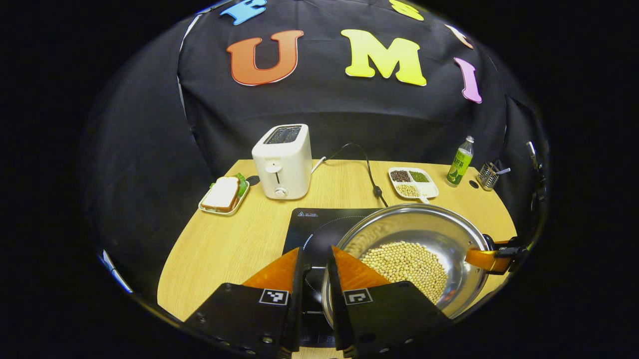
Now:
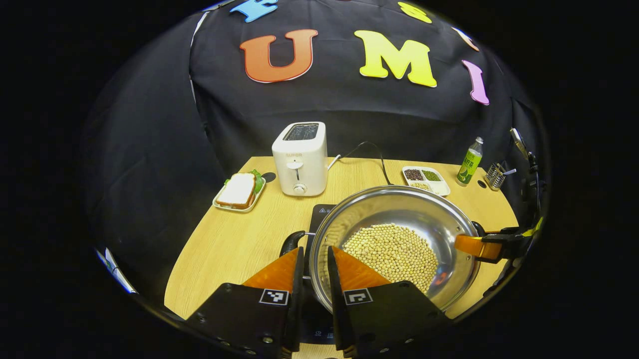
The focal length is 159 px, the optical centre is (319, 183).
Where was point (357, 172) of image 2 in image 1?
[341, 174]
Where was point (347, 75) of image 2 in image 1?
[333, 75]
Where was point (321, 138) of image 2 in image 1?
[302, 141]
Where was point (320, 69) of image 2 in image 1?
[305, 70]
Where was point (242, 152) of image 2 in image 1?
[229, 155]
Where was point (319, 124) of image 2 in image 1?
[302, 127]
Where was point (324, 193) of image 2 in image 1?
[307, 196]
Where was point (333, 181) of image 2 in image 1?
[316, 184]
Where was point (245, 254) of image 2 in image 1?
[228, 257]
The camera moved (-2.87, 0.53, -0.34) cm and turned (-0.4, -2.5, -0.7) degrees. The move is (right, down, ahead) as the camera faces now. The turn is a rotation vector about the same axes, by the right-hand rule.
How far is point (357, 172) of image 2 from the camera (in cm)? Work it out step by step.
Match in image 1: (341, 174)
Lens distortion: small
Corrected for the turn = (341, 174) rotated by (0.4, 2.5, 0.7) degrees = (348, 173)
Disparity in x = 348 - 357 = -9 px, too small to triangulate
Estimated depth ≈ 49.9 cm
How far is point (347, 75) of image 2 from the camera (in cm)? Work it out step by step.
Match in image 1: (333, 75)
Lens distortion: too large to triangulate
Estimated depth ≈ 44.0 cm
